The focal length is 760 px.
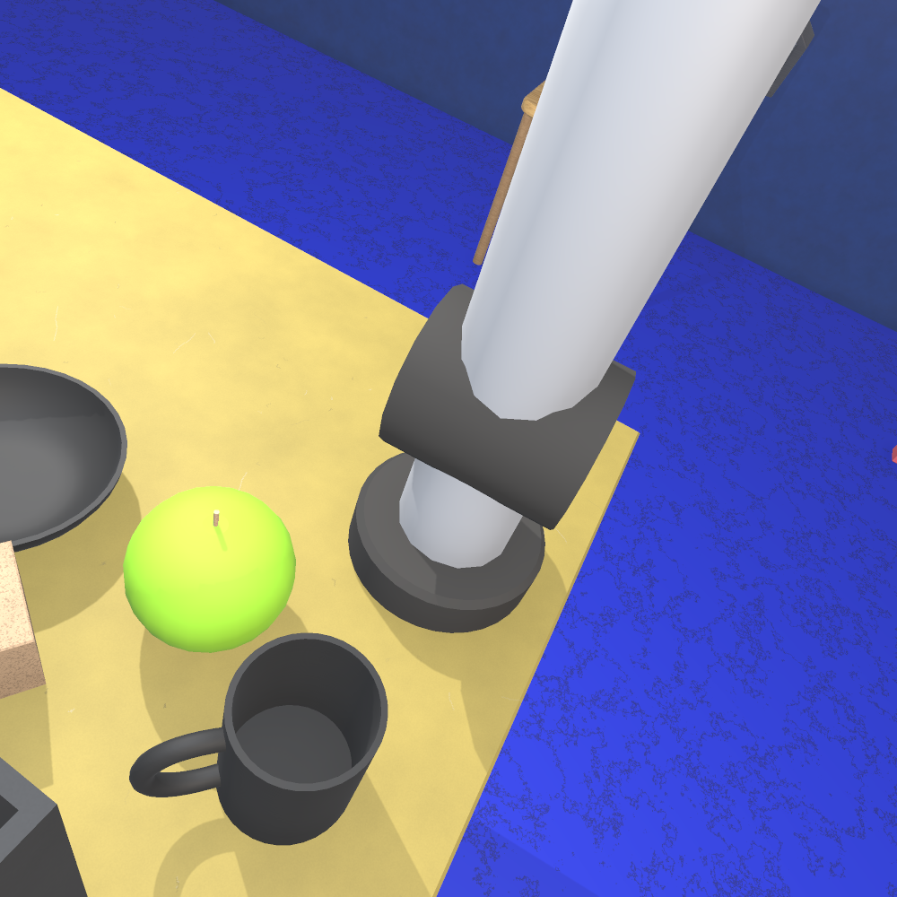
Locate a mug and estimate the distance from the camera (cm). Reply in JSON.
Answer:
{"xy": [289, 734], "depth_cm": 38.1}

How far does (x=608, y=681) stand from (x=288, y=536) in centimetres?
109.9

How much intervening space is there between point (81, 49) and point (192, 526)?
253.4 cm

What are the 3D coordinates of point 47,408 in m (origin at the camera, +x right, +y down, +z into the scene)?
(-0.242, -0.024, 0.458)

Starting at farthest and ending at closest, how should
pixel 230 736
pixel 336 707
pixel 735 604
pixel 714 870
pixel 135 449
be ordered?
pixel 735 604, pixel 714 870, pixel 135 449, pixel 336 707, pixel 230 736

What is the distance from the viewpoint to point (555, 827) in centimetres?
116.6

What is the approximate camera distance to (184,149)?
6.941 feet

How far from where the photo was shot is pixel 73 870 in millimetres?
232

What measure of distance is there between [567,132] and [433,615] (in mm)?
271

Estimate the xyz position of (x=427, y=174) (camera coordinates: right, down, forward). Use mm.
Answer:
(-66, -860, 2388)

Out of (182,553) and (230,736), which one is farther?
(182,553)

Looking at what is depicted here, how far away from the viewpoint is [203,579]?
35.0cm

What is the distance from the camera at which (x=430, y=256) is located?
2094 millimetres

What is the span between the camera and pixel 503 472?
355mm

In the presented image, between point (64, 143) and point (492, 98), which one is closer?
point (64, 143)

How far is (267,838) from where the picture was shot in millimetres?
344

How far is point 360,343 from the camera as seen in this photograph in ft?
1.950

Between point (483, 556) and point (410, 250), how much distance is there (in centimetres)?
176.3
